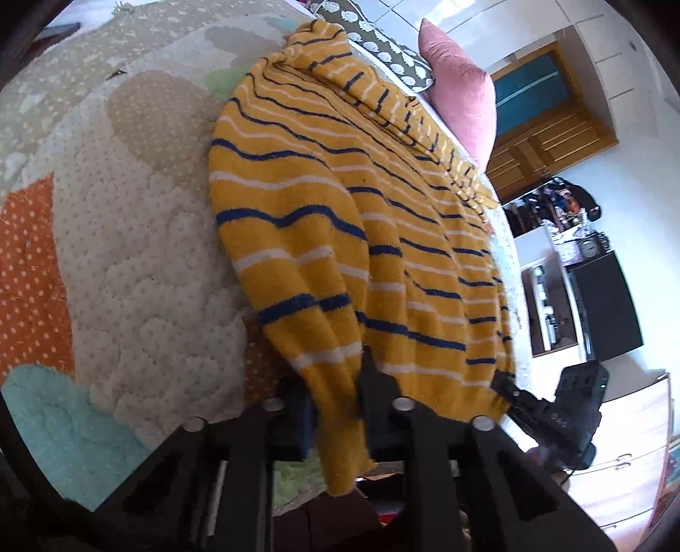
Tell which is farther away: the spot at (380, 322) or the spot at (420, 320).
the spot at (420, 320)
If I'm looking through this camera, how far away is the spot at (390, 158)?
0.225 m
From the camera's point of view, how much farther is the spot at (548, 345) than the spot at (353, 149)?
0.973 m
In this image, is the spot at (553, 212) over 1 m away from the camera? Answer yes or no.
yes
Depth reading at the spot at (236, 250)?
0.090 m
